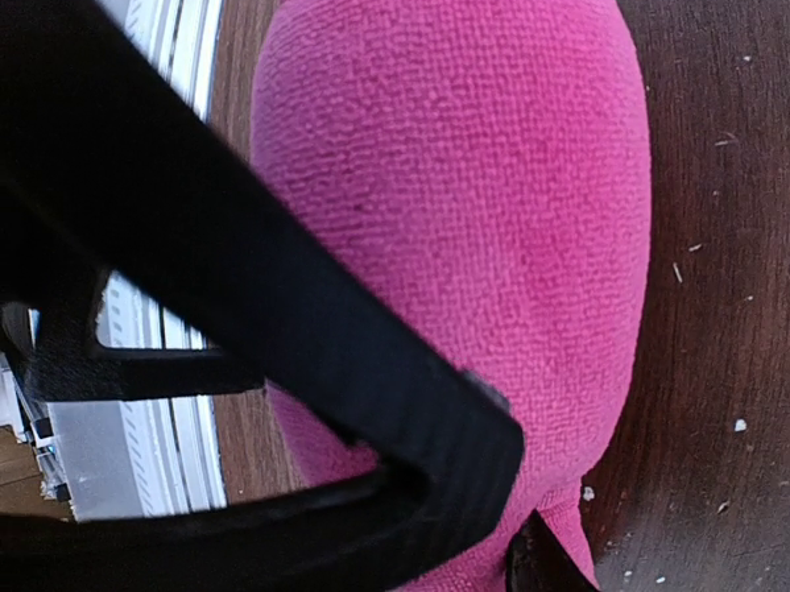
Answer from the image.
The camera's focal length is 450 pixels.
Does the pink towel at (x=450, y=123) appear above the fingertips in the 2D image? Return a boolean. true
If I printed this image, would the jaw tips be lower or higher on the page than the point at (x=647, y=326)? lower
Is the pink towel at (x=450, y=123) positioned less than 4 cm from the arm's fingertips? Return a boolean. false
